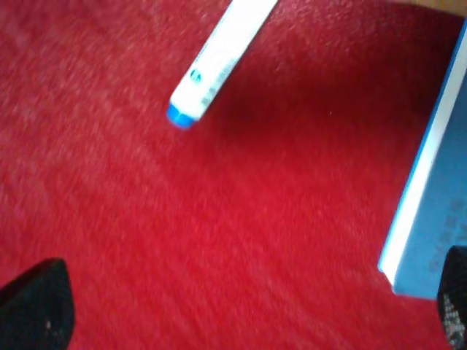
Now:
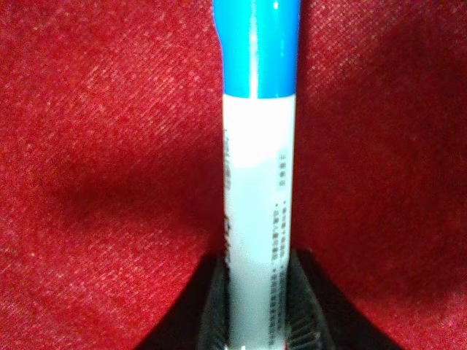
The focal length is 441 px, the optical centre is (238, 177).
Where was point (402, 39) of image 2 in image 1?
out of view
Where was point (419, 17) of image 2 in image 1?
out of view
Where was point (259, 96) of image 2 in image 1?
out of view
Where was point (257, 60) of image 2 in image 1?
out of view
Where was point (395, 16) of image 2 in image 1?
out of view
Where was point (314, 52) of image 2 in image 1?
out of view
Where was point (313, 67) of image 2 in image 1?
out of view
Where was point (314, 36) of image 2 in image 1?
out of view
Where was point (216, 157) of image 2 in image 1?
out of view
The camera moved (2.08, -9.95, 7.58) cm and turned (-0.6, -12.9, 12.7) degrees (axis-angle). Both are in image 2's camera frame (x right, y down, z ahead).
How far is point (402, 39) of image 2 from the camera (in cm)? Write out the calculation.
In image 1: out of view, so can't triangulate
Depth by eye ~ 9.5 cm
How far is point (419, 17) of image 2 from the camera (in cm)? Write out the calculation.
In image 1: out of view, so can't triangulate
Depth by eye ~ 9.3 cm
